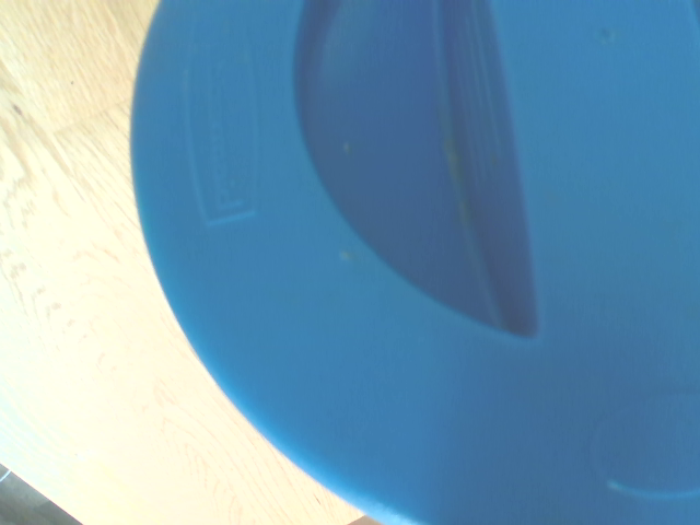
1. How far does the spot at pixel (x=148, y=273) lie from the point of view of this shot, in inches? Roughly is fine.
That's 15 in.
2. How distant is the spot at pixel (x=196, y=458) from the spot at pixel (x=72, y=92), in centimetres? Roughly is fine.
That's roughly 32 cm.
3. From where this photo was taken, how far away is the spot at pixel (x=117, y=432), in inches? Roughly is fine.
It's roughly 19 in from the lens.
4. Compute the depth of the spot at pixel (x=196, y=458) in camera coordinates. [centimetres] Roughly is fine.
53 cm.
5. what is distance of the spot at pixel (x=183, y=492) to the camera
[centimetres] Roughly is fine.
56 cm from the camera.
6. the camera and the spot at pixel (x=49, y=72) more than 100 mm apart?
Yes.
